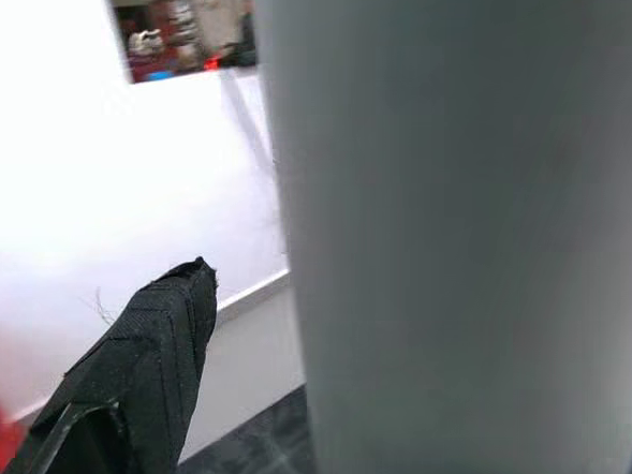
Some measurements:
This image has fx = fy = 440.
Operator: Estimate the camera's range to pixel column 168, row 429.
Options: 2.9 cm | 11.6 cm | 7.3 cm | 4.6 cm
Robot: 7.3 cm
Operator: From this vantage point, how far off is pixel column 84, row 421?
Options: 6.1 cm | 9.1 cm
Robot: 6.1 cm
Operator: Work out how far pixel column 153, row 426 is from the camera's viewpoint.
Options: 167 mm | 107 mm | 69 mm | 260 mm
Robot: 69 mm
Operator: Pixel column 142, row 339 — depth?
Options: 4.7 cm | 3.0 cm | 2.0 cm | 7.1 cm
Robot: 7.1 cm
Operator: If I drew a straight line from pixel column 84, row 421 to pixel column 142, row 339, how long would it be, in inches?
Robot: 0.6 in
